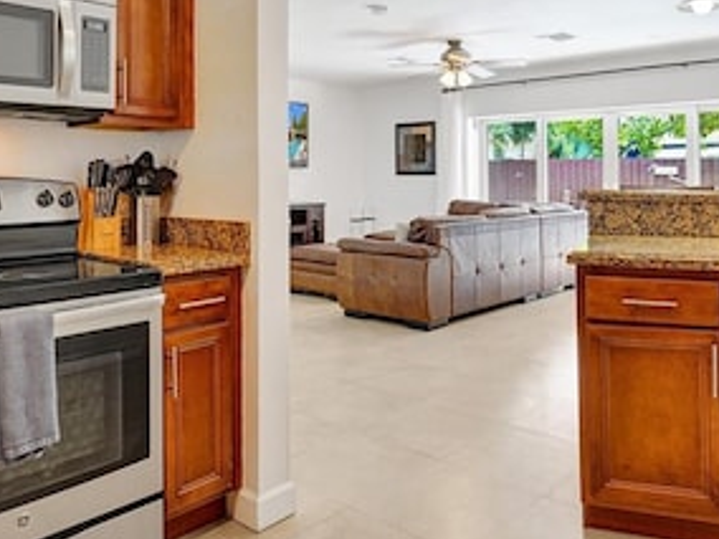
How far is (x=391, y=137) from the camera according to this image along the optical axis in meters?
9.65

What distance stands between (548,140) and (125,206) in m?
6.45

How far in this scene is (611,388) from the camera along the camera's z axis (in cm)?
234

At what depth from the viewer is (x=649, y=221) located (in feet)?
8.97

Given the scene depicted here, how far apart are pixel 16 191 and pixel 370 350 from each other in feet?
9.37

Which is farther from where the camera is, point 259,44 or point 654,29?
point 654,29

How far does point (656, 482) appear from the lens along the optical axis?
232 cm

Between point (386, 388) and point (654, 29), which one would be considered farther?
point (654, 29)

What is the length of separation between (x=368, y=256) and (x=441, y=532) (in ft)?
11.1

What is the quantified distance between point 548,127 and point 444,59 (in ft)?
7.86

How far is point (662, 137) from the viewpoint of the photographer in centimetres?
733

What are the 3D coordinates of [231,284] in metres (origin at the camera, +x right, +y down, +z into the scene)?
(-0.42, 0.04, 2.52)

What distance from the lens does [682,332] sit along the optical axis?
2.20 m

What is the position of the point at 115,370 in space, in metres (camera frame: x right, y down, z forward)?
(-0.67, 0.27, 2.16)

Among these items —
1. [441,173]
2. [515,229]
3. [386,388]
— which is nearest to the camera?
[386,388]

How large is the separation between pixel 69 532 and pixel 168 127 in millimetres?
1360

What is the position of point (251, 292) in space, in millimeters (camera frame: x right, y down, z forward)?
(-352, 62, 2526)

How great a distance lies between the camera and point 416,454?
10.4 ft

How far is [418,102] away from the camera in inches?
365

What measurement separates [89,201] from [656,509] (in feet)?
7.23

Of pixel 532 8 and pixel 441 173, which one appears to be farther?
pixel 441 173

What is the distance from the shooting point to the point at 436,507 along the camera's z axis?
8.81 ft

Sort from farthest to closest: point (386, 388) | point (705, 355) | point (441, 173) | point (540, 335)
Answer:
point (441, 173) → point (540, 335) → point (386, 388) → point (705, 355)
